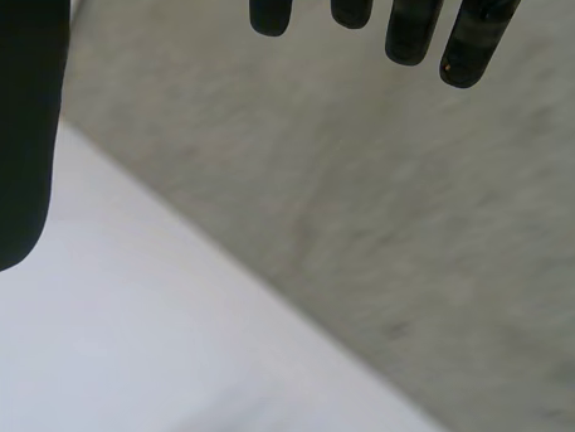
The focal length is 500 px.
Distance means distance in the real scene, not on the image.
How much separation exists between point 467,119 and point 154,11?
528mm

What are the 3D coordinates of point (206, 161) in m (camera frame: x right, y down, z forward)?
(-0.128, -0.086, 0.780)

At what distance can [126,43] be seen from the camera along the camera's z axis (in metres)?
0.827

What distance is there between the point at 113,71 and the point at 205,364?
1.754ft

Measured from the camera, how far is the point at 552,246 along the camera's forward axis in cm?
61.7

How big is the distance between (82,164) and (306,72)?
428 millimetres

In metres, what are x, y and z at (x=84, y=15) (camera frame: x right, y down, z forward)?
(-0.367, -0.362, 0.858)

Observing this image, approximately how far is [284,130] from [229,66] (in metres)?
0.140

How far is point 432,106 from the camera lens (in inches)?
25.88

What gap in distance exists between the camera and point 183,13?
2.575 feet

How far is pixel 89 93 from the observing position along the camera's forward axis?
2.820ft

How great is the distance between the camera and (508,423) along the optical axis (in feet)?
2.110

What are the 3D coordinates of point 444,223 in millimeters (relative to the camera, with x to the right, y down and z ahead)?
(203, 9, 659)

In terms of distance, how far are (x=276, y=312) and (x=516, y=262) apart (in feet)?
1.095

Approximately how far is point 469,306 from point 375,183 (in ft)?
0.653

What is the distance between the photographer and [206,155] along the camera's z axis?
0.779 meters

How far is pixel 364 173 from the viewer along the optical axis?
2.274 feet

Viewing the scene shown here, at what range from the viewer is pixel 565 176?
1.996 feet
